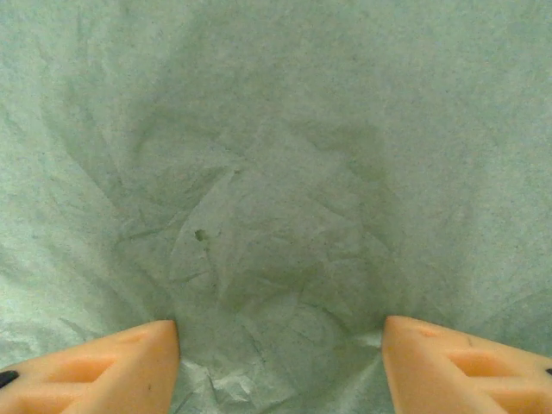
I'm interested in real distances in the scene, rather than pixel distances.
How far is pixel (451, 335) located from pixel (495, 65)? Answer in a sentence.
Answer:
The distance of pixel (451, 335) from pixel (495, 65) is about 2.4 in.
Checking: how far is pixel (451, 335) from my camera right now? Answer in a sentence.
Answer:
The distance between the lens and pixel (451, 335) is 3.1 in.
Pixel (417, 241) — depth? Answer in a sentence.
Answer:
In camera coordinates, pixel (417, 241) has a depth of 3.1 in.
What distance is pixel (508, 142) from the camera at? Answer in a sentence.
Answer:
From the viewpoint of this photo, pixel (508, 142) is 2.9 in away.
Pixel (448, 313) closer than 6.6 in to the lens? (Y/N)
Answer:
Y
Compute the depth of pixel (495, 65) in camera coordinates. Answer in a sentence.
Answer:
By my estimate, pixel (495, 65) is 2.8 in from the camera.
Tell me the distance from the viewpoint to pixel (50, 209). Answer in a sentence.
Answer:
The camera is separated from pixel (50, 209) by 3.2 in.
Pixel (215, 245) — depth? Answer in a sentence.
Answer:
The camera sees pixel (215, 245) at a depth of 3.1 in.
